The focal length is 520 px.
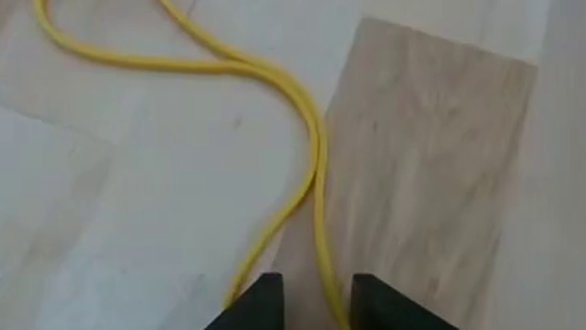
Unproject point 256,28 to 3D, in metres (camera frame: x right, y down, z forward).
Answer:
(-0.010, -0.035, 0.137)

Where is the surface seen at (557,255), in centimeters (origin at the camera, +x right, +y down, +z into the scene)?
(5.9, 2.0, 11.6)

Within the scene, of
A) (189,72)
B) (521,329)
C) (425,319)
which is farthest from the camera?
(189,72)

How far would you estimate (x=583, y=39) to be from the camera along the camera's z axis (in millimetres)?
139

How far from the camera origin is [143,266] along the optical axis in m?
0.112

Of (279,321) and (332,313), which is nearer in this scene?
(279,321)

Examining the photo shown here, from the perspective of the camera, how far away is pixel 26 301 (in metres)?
0.108

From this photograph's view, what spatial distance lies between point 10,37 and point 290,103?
0.245ft

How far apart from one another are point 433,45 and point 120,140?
8.2 centimetres

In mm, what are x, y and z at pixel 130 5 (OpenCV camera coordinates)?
(-43, -42, 139)

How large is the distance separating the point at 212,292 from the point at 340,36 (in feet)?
0.238

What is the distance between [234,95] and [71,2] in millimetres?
52

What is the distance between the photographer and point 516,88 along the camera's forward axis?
132 mm

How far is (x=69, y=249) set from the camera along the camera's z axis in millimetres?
113

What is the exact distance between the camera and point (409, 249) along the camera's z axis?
115 millimetres

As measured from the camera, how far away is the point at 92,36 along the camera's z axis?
0.443ft

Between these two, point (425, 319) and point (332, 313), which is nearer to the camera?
point (425, 319)

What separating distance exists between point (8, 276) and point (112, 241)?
0.078ft

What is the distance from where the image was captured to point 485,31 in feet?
0.456

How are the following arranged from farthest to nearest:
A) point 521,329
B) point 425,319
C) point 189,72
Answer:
1. point 189,72
2. point 521,329
3. point 425,319

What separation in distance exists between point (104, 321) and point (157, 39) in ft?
0.234

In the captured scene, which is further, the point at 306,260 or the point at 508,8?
the point at 508,8

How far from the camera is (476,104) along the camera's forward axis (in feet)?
0.428
